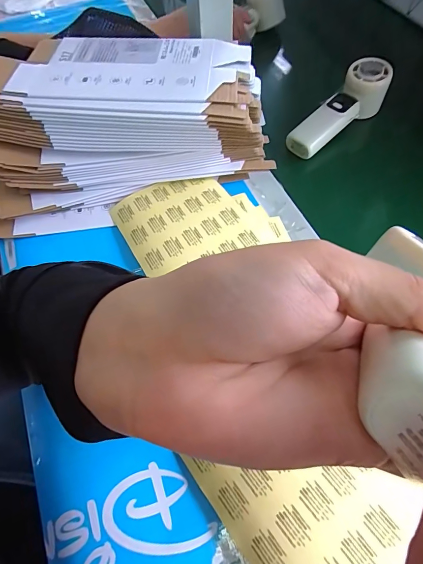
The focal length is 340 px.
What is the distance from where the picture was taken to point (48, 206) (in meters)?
0.377

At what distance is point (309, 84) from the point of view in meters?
0.769

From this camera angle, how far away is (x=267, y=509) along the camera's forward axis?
0.769 feet

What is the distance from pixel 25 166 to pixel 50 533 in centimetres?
33.4

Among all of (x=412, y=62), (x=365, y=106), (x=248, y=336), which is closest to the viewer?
(x=248, y=336)

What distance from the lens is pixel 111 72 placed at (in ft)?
1.126

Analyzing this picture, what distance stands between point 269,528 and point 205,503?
0.051 m

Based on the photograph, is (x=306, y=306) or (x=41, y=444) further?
(x=41, y=444)

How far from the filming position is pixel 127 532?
246 millimetres

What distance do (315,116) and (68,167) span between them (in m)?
0.322

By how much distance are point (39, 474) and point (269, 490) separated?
18.7cm

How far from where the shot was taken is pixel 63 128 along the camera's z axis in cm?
33.4

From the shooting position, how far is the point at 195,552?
239mm

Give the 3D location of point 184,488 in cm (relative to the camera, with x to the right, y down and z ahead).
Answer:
(-2.1, 16.0, 26.0)

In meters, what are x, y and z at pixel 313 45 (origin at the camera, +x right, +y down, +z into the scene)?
(0.228, -0.531, 0.751)

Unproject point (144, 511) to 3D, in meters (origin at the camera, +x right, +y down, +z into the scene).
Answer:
(-0.050, 0.173, 0.253)

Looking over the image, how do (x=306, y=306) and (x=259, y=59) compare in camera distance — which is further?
(x=259, y=59)

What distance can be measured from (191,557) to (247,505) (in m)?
0.054

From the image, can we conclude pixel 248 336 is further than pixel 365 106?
No

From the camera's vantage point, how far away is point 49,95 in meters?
0.326

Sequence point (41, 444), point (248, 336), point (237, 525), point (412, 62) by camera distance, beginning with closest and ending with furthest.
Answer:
point (248, 336) → point (237, 525) → point (41, 444) → point (412, 62)

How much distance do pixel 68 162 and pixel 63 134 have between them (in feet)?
0.093

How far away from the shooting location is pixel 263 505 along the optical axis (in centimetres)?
23.6
